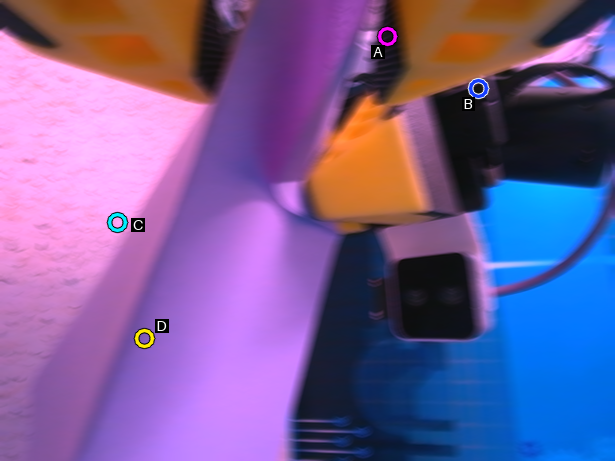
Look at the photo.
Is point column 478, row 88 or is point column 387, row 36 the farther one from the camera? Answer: point column 478, row 88
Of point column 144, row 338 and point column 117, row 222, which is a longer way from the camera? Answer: point column 117, row 222
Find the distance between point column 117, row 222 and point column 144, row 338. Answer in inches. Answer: approximately 9.1 inches
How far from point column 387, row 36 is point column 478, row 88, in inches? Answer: approximately 3.8 inches
